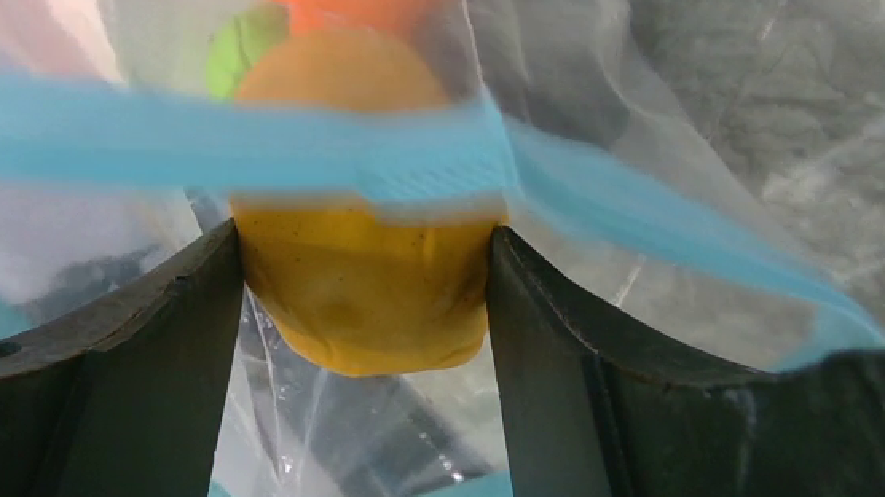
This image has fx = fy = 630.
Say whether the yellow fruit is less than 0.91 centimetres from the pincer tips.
No.
